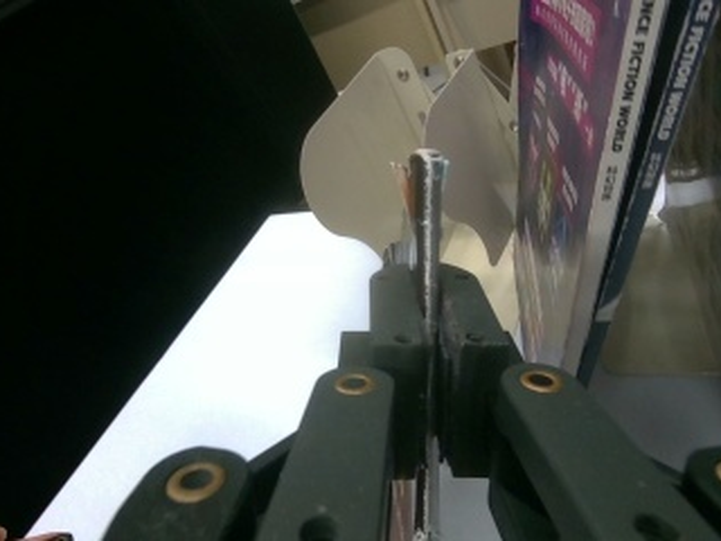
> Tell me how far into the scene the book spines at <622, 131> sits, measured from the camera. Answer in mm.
130mm
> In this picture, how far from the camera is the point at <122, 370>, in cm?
127.6cm
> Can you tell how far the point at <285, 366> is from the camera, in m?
0.435m
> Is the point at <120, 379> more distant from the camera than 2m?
no
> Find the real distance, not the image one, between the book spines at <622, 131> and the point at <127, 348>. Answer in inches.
53.5in
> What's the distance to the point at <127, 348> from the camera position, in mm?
1285mm
